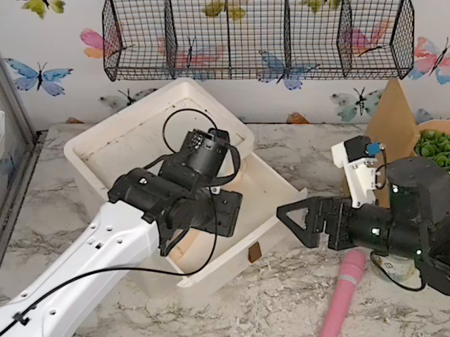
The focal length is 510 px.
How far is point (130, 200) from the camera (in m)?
0.560
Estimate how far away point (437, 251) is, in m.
0.582
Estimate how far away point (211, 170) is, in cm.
63.5
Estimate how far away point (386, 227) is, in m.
0.634
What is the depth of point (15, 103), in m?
1.160
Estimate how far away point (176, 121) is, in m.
0.675
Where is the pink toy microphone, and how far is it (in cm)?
(354, 262), 96.2 cm
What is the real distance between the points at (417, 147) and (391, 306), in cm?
29.9
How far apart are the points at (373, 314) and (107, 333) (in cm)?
48.7
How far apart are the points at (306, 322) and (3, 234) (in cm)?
68.1
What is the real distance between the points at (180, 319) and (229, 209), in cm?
31.5
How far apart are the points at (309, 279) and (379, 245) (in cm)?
38.1
